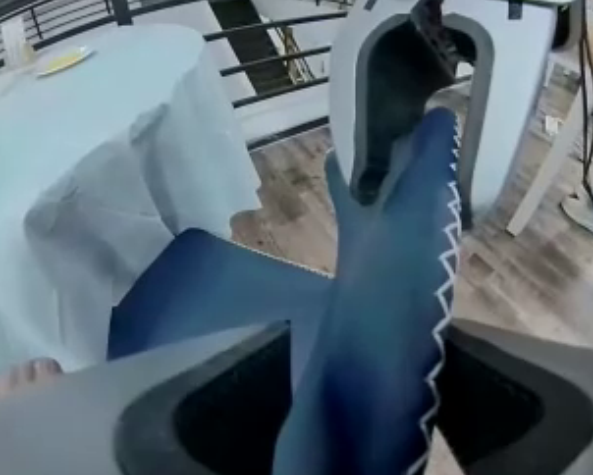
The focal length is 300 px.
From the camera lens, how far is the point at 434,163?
0.113m

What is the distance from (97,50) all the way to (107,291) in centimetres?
58.6

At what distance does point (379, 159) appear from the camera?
13.8 cm

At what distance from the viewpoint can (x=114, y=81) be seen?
414 millimetres

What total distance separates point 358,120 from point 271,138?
1468 millimetres

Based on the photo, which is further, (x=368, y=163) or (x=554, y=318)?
(x=554, y=318)

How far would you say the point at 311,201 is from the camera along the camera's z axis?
1.258 metres

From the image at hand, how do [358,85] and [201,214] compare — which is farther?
[201,214]

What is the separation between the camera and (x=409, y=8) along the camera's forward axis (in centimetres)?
10.5

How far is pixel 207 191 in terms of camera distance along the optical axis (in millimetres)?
532

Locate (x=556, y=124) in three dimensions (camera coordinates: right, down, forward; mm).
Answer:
(1741, -711, 1421)

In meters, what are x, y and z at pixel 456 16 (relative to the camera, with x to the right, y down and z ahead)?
(0.065, -0.093, 0.091)

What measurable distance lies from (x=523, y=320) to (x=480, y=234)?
0.377 metres

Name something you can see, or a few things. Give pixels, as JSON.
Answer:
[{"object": "blue backrest", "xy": [389, 271]}]

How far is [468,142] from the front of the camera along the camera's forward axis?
9.8 cm

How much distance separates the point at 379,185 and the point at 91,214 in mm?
329

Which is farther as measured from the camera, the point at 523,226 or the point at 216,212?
the point at 523,226

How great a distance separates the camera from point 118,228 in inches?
14.12
